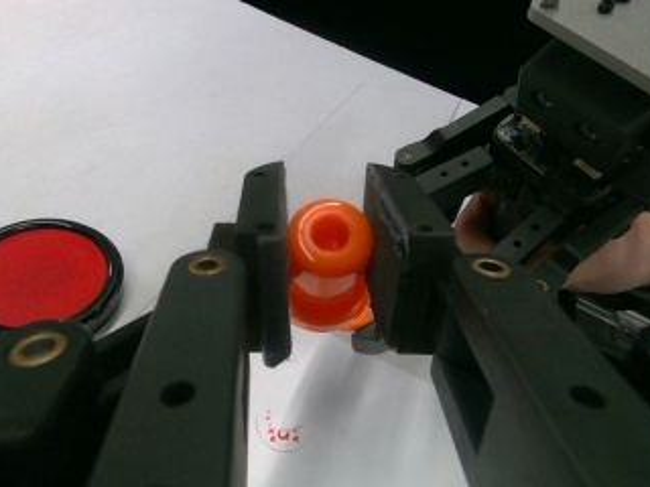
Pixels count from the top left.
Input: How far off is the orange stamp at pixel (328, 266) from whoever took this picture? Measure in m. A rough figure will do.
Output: Looks like 0.10 metres.
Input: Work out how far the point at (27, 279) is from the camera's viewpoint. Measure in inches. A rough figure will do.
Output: Approximately 7 inches.
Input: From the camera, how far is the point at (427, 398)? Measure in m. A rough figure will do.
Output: Depth: 0.22 metres.
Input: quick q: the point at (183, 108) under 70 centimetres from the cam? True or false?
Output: True
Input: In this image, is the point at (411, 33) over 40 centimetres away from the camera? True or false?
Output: True
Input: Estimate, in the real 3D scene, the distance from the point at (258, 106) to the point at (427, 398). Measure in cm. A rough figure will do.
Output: approx 25 centimetres
